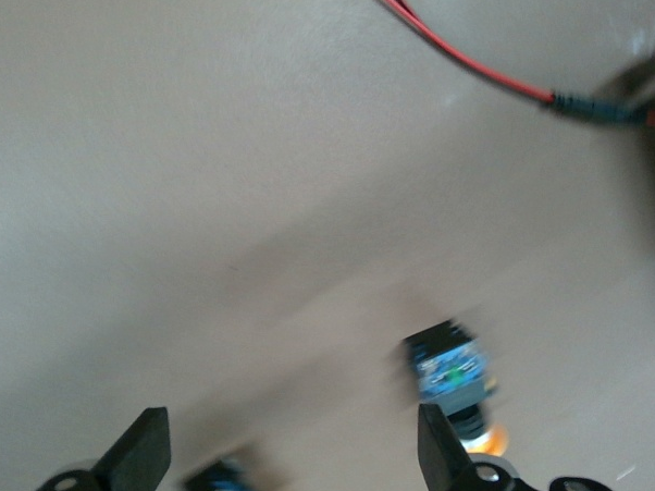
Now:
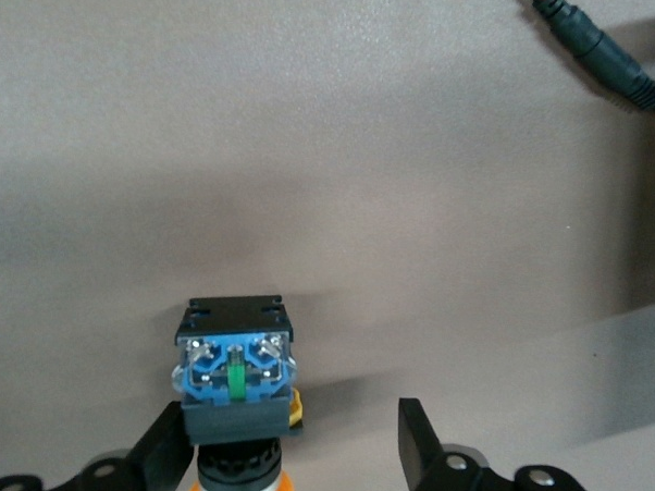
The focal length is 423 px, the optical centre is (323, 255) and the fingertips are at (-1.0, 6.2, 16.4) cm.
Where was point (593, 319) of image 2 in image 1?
[651, 257]
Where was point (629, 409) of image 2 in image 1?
out of view
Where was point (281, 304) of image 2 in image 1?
[456, 324]
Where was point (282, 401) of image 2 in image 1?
[480, 380]
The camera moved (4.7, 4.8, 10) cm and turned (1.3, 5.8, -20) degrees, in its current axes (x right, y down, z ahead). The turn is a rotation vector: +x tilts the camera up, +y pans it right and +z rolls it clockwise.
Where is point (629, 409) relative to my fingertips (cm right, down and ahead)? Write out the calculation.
In image 1: out of view, so can't triangulate
Estimated depth ≈ 21.0 cm
Right of the camera ≈ 15.4 cm
Down from the camera ≈ 7.8 cm
Offset = (right, down, depth) − fingertips = (15.4, 7.8, 21.0) − (-1.0, 6.2, 16.4) = (16.4, 1.6, 4.6) cm
Is that point where the fingertips would close? no
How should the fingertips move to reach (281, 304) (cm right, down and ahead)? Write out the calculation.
In image 1: (456, 324)
Lens distortion: small
Corrected for the turn = (456, 324) rotated by (-1.3, -5.8, 20) degrees = (379, 365)
Shift in x = 379 − 281 = 98 px
Pixels from centre = 379 − 323 = 56 px
Depth = (focal length × move right − pixels from centre × move ahead) / shift = (423 × 4.7 − 56 × 10) / 98 = (1988.1 − 560) / 98 = 1428.1 / 98 = 14.6 cm
Right of the camera = (x − centre x) × depth / focal length = (281 − 323) × 14.6 / 423 = -1.4 cm
Down from the camera = (y − centre y) × depth / focal length = (304 − 255) × 14.6 / 423 = 1.7 cm
Offset = (right, down, depth) − fingertips = (-1.4, 1.7, 14.6) − (-1.0, 6.2, 16.4) = (-0.4, -4.5, -1.8) cm
Is that point where the fingertips would close? no
